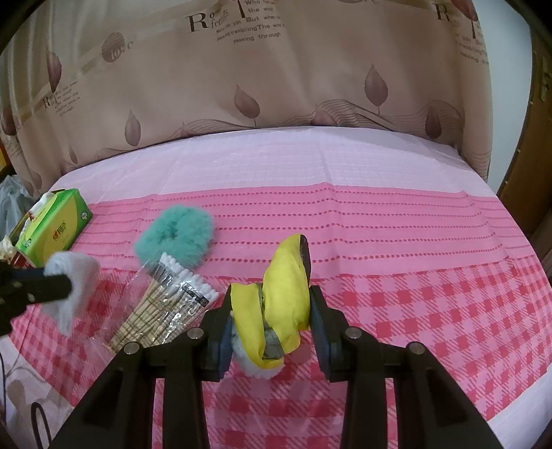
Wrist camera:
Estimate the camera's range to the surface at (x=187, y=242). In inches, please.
7.4 in
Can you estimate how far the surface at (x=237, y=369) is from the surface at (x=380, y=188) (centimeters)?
25.7 cm
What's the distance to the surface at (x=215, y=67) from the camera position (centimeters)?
32.3 cm
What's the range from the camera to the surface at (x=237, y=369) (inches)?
4.9 in
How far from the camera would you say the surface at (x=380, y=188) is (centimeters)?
26.1 cm
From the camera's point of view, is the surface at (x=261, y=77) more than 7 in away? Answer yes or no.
yes
